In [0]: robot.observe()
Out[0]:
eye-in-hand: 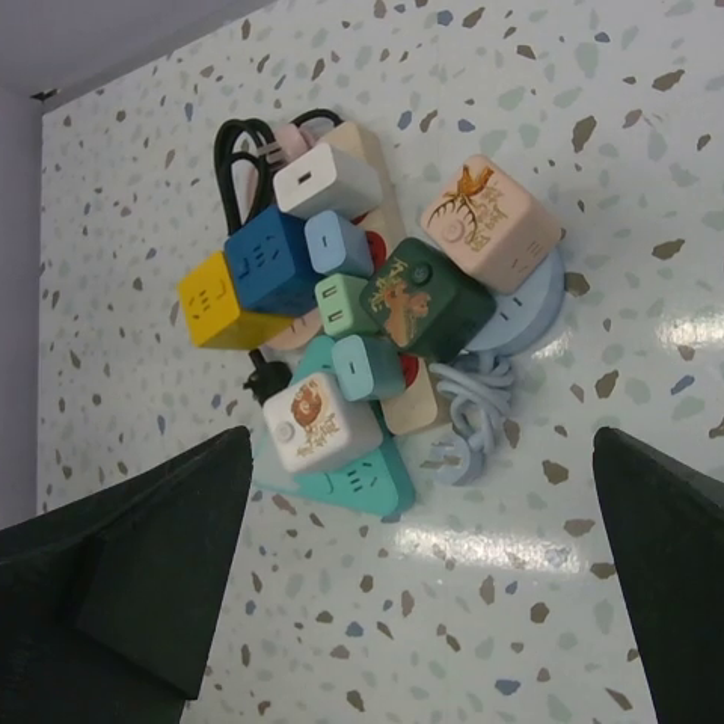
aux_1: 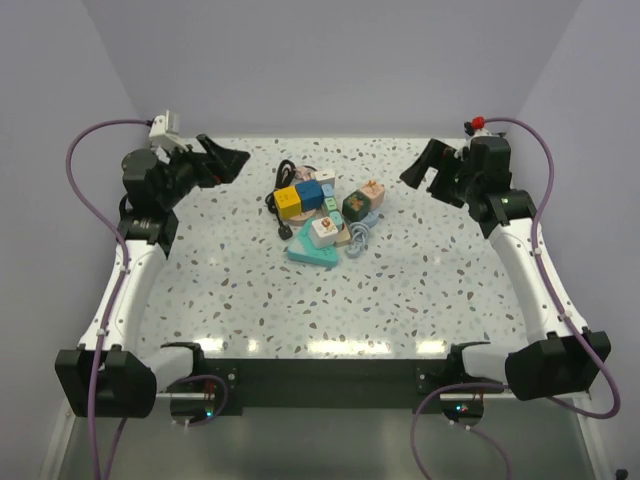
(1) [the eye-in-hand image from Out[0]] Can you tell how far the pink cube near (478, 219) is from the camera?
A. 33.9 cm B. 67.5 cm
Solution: A
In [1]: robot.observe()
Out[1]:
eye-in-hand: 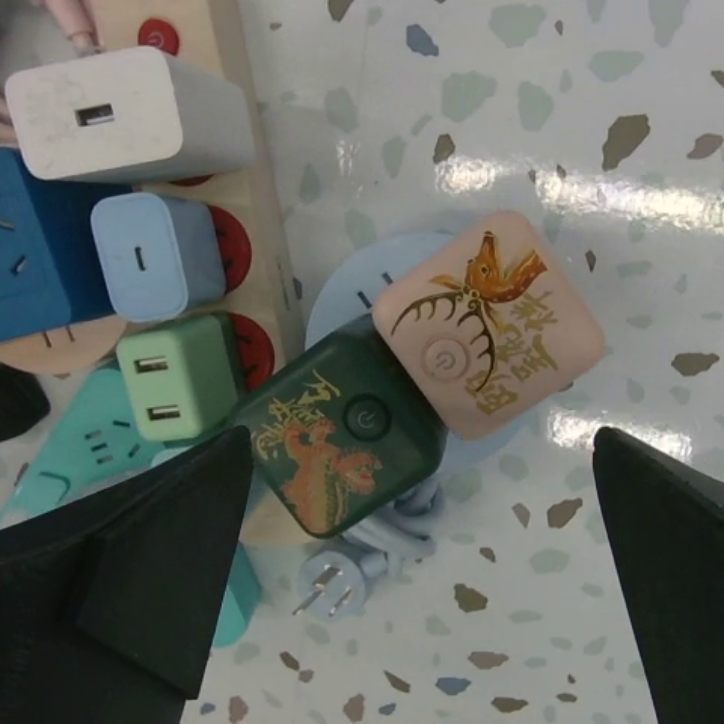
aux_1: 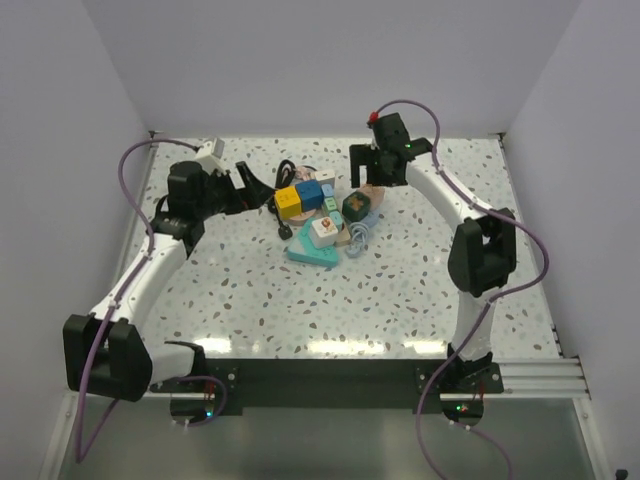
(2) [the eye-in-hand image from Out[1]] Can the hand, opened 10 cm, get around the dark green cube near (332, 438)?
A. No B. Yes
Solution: B
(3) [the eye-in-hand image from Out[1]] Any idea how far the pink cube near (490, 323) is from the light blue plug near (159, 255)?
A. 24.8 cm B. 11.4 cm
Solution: B
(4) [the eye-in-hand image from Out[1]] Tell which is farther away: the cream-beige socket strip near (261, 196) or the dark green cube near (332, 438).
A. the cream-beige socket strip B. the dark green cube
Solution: A
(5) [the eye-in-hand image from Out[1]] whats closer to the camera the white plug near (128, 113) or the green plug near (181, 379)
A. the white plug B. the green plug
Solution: A
